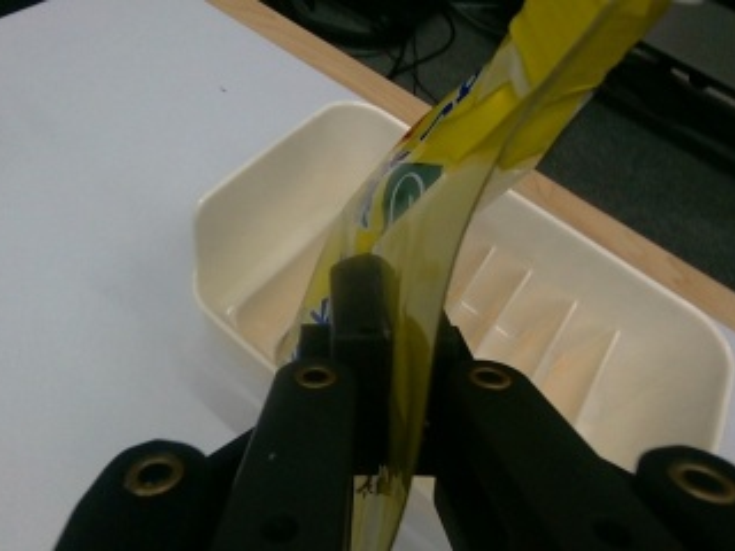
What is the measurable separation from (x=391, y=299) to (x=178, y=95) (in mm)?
360

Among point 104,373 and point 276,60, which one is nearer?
point 104,373

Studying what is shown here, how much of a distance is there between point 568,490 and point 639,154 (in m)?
1.968

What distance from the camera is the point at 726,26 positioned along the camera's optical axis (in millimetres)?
1798

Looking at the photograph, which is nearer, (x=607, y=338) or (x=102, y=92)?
(x=607, y=338)

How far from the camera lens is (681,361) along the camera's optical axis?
26.5 centimetres

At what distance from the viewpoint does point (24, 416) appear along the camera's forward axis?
23.4 cm

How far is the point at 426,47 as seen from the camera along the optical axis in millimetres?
1743

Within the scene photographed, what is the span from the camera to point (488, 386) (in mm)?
72

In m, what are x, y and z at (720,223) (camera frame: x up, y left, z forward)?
(0.162, -1.093, 1.651)

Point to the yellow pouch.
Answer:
[458,173]

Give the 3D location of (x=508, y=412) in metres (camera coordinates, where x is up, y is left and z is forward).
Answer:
(-0.018, -0.018, 0.067)

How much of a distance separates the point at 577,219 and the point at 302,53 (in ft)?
0.951

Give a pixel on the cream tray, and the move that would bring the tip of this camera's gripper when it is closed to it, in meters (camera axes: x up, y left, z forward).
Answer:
[230, 230], offset (0.029, 0.068, 0.135)

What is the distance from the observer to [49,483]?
0.223 metres

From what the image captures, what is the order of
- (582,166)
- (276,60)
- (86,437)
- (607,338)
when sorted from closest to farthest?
(86,437) → (607,338) → (276,60) → (582,166)

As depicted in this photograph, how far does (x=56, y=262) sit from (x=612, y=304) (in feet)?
1.034

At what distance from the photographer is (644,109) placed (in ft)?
6.199

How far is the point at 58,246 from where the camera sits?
288mm
